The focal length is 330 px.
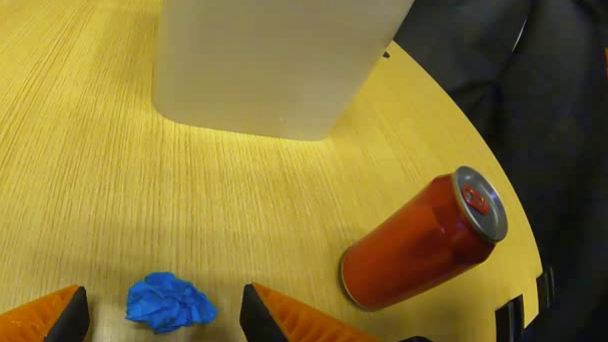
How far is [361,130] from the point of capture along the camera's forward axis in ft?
1.103

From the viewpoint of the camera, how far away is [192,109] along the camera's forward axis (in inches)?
8.90

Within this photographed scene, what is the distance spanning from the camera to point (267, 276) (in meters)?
0.184

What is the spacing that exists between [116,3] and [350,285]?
1.563 ft

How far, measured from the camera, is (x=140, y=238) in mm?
159

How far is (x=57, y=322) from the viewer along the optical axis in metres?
0.081

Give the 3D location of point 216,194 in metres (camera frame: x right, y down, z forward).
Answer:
(-0.057, 0.017, 0.205)

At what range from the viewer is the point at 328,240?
223 millimetres

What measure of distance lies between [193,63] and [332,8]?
10.4 cm

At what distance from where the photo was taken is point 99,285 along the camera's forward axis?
0.130m

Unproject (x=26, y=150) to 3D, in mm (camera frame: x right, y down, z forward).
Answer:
(-178, -15, 151)

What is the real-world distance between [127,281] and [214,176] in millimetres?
101

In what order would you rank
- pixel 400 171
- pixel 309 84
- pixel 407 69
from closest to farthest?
1. pixel 309 84
2. pixel 400 171
3. pixel 407 69

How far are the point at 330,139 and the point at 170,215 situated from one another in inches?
6.79

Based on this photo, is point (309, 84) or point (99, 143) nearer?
point (99, 143)

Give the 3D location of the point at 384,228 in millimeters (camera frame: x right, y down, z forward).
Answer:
(51, 37, 189)

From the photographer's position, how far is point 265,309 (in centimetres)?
12.6

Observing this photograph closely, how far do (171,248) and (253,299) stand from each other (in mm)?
63

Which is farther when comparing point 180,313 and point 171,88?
point 171,88

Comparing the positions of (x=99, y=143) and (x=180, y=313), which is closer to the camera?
(x=180, y=313)

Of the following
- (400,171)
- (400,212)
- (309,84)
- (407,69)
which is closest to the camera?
(400,212)

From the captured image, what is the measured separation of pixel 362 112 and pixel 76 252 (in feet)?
1.057

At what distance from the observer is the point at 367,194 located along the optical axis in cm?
27.4
